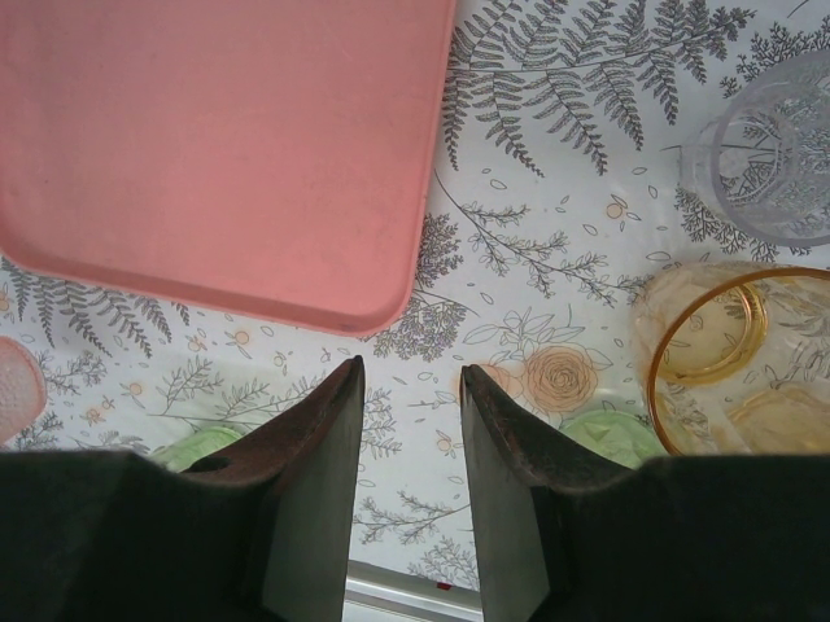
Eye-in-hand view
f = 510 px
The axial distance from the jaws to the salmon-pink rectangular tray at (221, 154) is 163 mm.
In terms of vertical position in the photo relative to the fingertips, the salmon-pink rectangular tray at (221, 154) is further up.
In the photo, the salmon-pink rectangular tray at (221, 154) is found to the left of the gripper.
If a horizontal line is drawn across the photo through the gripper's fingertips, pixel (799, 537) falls below it.
